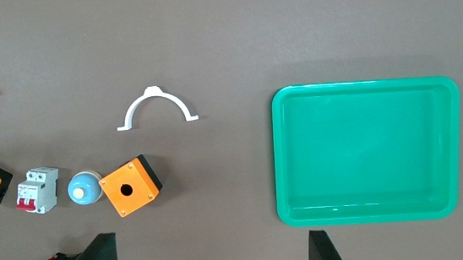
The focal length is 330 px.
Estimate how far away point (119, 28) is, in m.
0.598
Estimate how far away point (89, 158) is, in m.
0.629
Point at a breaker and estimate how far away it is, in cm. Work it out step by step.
Pixel: (35, 197)
Edge pixels: (36, 212), (38, 168)
Span in pixels = sqrt((38 - 36)^2 + (212 - 168)^2) = 44 px
Real span: about 7.8 cm
Depth = focal length * real span / span in pixels = 330 * 7.8 / 44 = 58.5 cm
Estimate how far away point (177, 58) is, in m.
0.603
